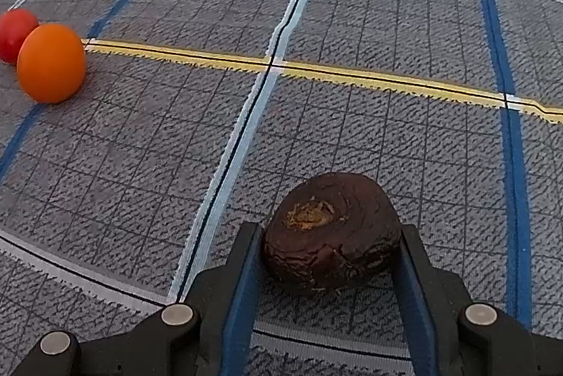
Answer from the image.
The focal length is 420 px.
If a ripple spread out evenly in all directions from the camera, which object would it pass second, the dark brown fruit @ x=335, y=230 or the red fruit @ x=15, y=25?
the red fruit

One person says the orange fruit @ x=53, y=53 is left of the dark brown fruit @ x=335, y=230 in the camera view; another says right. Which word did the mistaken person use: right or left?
right

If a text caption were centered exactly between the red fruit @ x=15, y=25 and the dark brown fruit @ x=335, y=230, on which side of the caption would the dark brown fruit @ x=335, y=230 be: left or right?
right

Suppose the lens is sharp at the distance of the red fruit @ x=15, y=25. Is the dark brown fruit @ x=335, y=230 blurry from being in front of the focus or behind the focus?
in front of the focus

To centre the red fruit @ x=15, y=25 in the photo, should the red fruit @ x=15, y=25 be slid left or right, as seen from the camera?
right

